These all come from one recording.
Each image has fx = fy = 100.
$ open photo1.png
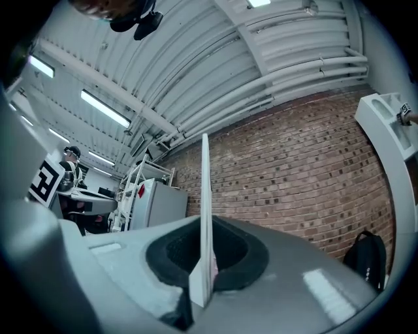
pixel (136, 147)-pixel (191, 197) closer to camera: Pixel (191, 197).
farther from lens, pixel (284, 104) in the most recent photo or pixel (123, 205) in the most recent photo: Pixel (123, 205) in the most recent photo.
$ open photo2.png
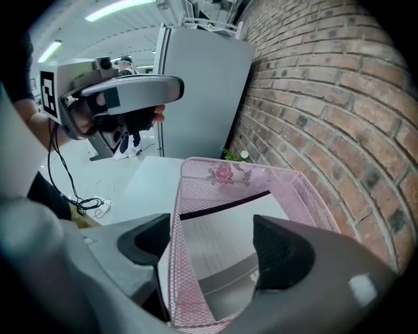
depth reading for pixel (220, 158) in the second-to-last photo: 1.4 meters.
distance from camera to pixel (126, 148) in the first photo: 2.9 meters.
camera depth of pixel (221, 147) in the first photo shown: 1.5 meters.
